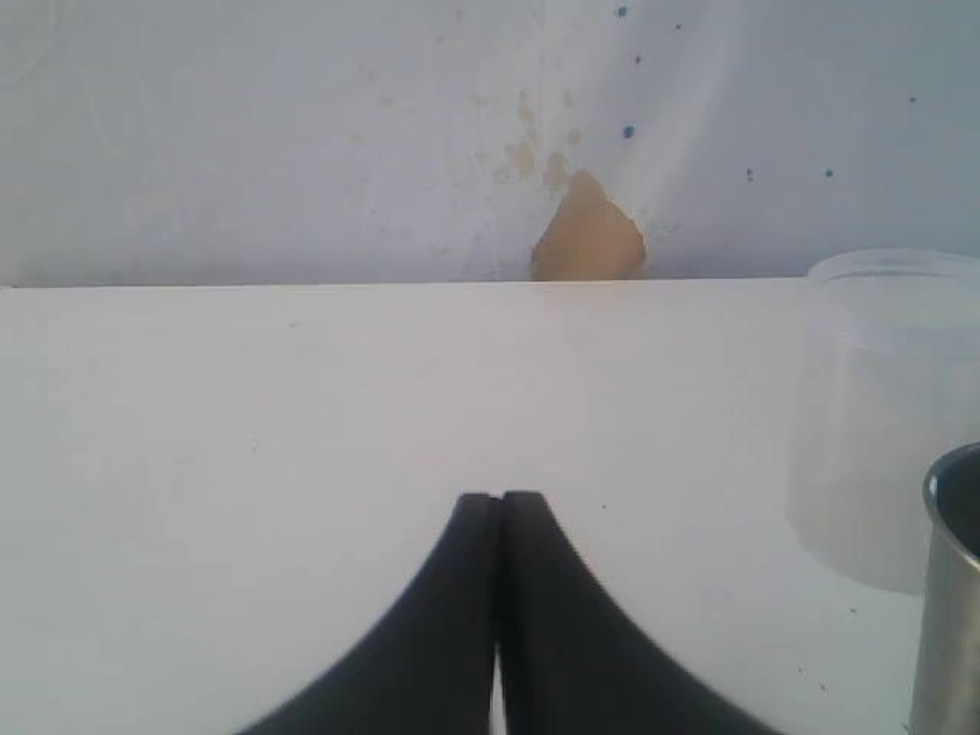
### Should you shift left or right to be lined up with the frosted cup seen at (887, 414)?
right

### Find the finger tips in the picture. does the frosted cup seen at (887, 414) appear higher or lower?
higher

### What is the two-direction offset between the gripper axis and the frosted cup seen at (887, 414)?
0.170 m to the right / 0.075 m down

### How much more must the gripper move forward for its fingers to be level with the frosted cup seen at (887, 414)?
0.193 m

